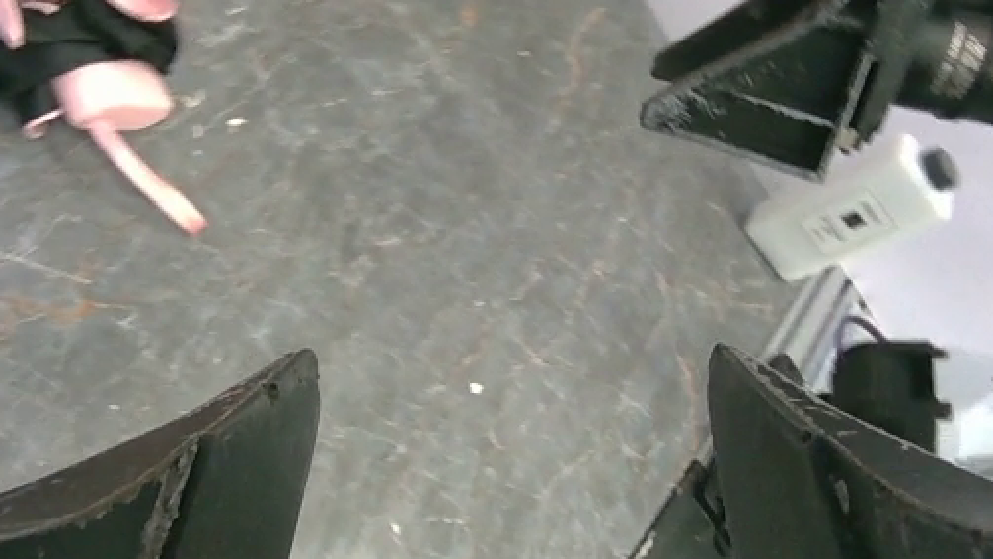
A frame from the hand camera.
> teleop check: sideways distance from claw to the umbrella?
19.0 centimeters to the left
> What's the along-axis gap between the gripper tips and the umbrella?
20.2 centimeters
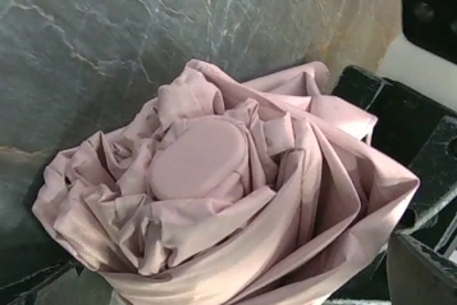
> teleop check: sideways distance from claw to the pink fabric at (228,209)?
0.3 centimeters to the left
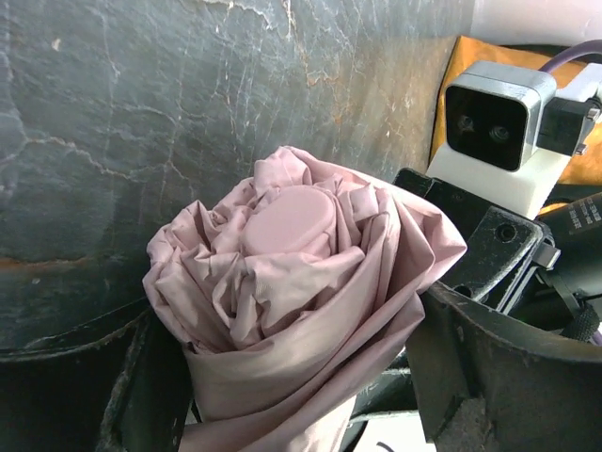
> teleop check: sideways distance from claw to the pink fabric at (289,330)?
0.2 centimeters to the left
